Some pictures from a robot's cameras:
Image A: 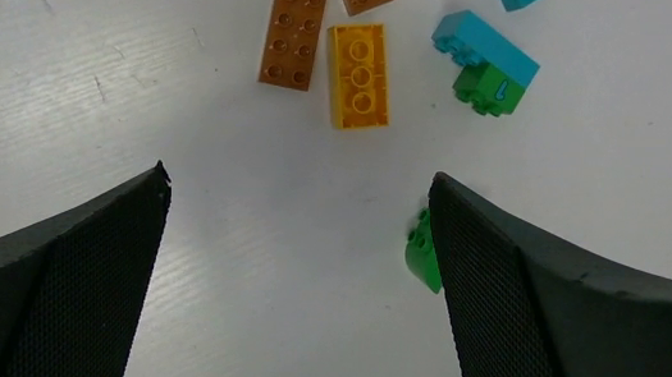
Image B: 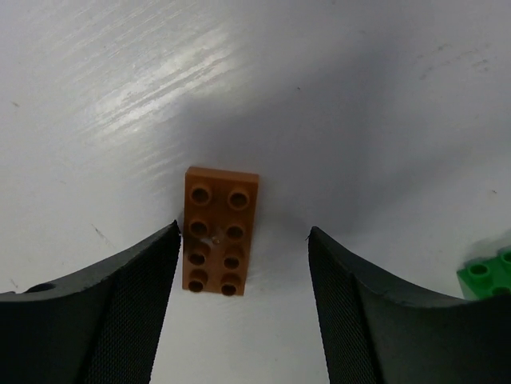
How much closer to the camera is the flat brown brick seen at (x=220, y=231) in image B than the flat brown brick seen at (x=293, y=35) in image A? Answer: 0.163 meters.
